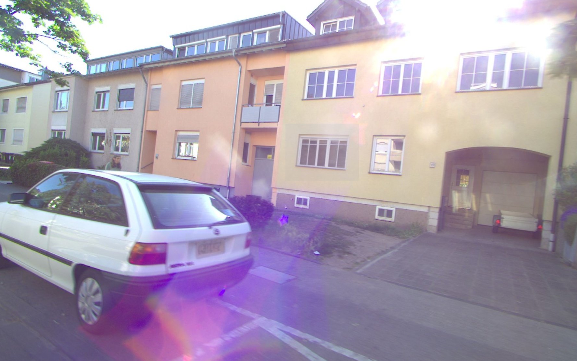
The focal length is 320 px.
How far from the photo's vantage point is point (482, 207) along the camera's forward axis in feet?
52.1

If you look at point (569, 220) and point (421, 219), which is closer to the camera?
point (569, 220)

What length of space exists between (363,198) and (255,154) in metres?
7.55

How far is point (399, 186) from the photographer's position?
12.5 meters

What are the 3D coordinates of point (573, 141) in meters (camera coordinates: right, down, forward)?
(8.93, -1.16, 9.81)

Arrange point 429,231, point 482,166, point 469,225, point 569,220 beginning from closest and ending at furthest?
1. point 569,220
2. point 429,231
3. point 469,225
4. point 482,166

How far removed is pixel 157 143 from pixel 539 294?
20657 mm

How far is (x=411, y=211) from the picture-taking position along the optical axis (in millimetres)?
12371

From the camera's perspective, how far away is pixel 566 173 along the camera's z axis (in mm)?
9144

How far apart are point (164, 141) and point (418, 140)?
15361 millimetres

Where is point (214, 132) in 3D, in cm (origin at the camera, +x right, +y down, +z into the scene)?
(-414, -257, 1828)

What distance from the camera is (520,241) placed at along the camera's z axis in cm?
1156

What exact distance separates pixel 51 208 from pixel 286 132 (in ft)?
41.2

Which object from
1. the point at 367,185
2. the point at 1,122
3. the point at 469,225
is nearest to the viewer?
the point at 367,185

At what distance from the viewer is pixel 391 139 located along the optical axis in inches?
513

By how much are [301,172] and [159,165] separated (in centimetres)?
1051

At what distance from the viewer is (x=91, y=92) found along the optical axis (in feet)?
85.9

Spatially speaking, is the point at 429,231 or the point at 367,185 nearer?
the point at 429,231

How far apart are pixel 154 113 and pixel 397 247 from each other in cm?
1867

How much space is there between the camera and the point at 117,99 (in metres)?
24.2

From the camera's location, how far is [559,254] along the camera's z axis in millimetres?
9193

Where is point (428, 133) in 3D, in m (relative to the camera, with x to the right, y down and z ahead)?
(5.33, -1.71, 12.13)
